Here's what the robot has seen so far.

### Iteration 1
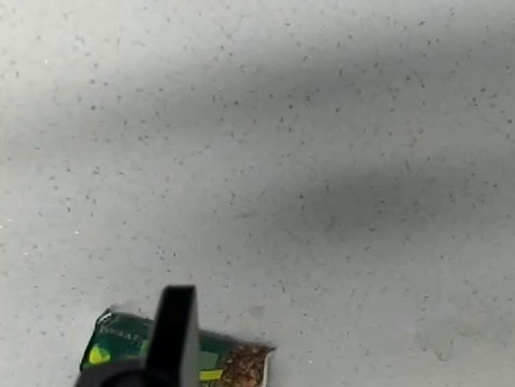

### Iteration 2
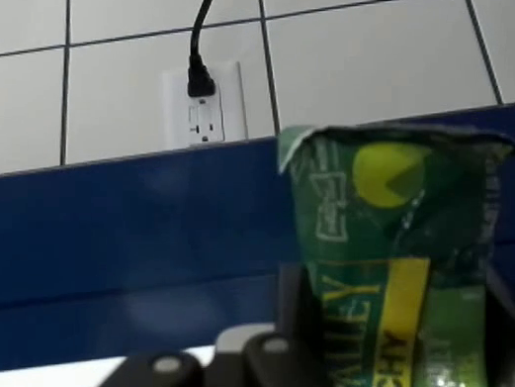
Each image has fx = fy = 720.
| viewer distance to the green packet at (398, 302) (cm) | 14 |
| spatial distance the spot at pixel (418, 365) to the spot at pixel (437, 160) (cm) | 4 |
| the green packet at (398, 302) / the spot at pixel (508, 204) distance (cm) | 11 |
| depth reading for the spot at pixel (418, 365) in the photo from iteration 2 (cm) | 14 |
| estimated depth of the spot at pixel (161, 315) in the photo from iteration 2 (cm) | 23 |
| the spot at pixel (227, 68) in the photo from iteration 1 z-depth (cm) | 45 |
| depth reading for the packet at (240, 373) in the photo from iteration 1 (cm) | 50 |
